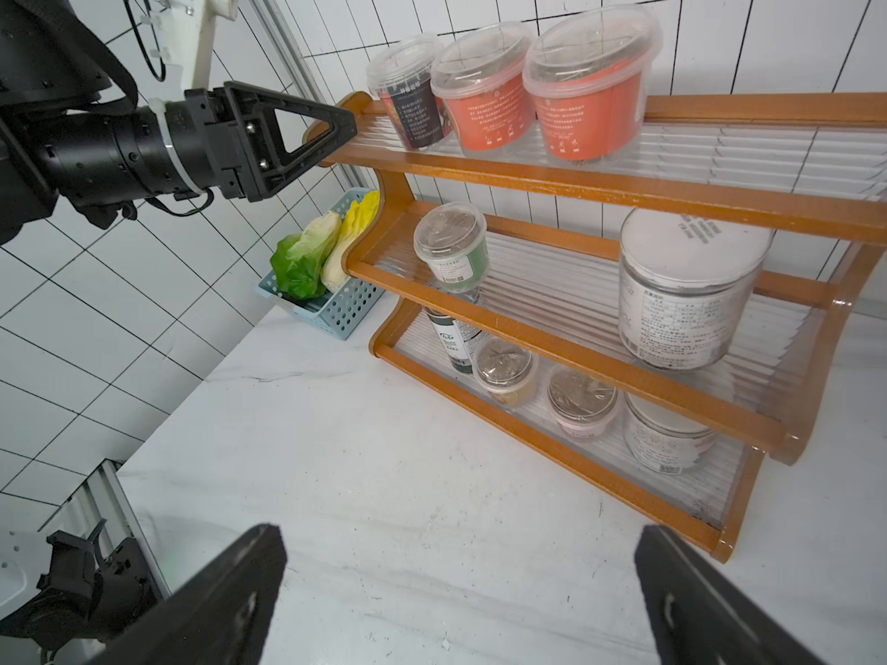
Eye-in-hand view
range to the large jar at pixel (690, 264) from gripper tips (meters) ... 0.214
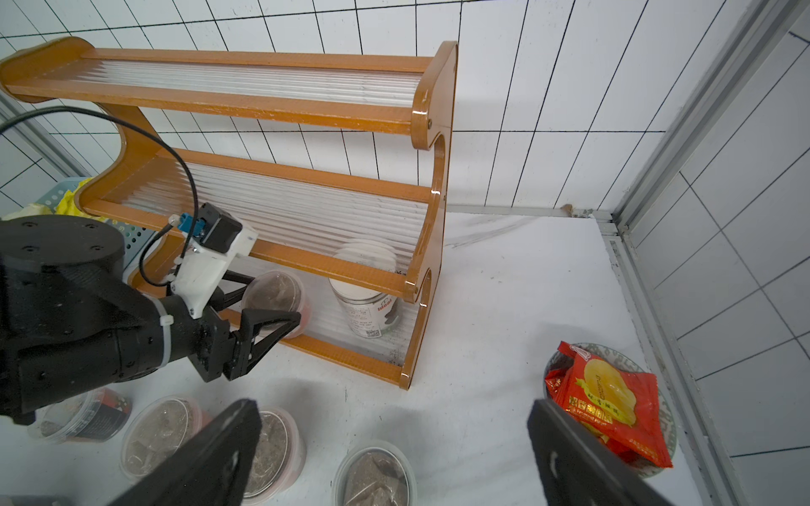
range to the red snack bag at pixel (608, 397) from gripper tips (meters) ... 0.297
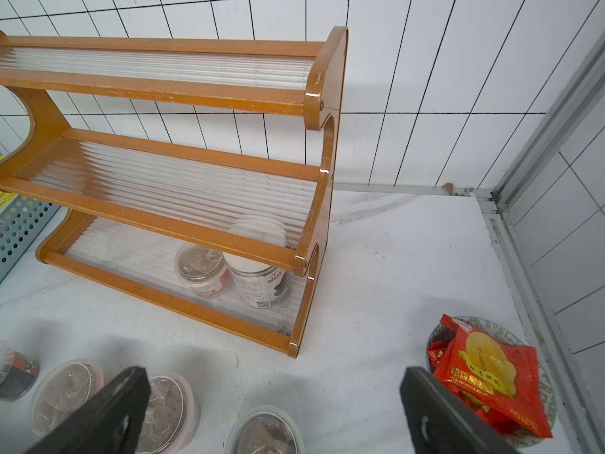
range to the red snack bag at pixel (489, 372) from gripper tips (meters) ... 0.298
